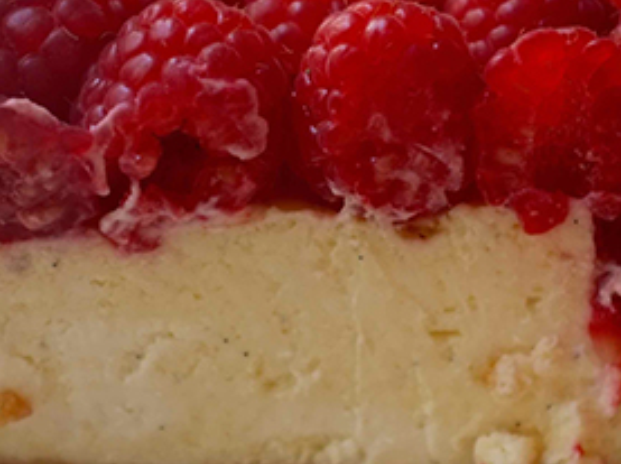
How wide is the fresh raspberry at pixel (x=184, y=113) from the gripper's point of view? 1.9 cm.
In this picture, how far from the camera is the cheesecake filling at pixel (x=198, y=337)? 22.4 cm.
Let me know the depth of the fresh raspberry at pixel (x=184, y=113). 20.6 cm.
